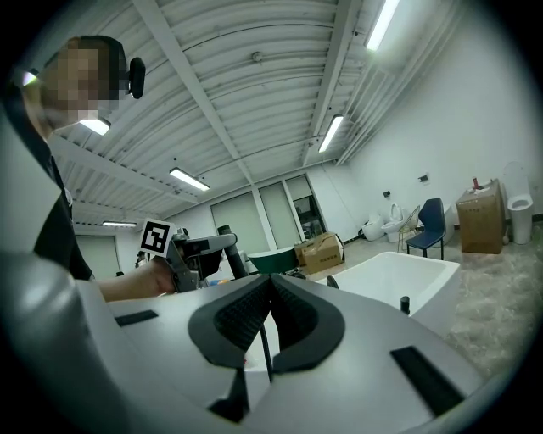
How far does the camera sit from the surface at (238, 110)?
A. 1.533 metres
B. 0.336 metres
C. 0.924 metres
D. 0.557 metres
A
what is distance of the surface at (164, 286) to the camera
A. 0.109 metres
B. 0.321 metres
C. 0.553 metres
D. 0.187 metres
D
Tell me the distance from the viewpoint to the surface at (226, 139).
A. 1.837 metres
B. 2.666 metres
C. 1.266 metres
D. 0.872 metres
A
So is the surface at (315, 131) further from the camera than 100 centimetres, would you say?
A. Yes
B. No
A
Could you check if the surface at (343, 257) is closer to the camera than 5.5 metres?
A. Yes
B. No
A
